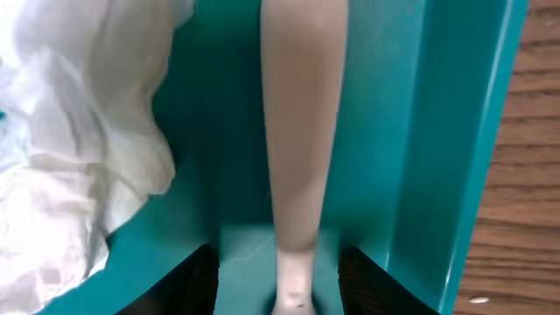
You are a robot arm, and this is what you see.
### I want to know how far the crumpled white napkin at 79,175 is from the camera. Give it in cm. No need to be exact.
The photo places the crumpled white napkin at 79,175 at a depth of 7 centimetres.

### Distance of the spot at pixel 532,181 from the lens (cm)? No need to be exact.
From the viewpoint of this photo, the spot at pixel 532,181 is 9 centimetres away.

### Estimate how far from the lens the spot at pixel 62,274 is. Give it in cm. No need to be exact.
The depth of the spot at pixel 62,274 is 8 centimetres.

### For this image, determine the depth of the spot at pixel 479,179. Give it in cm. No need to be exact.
Measured from the camera, the spot at pixel 479,179 is 7 centimetres away.

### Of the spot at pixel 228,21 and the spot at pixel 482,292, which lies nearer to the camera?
Comparing the spot at pixel 228,21 with the spot at pixel 482,292, the nearer to the camera is the spot at pixel 228,21.

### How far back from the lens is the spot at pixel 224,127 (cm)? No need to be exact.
Looking through the camera, the spot at pixel 224,127 is about 9 centimetres away.

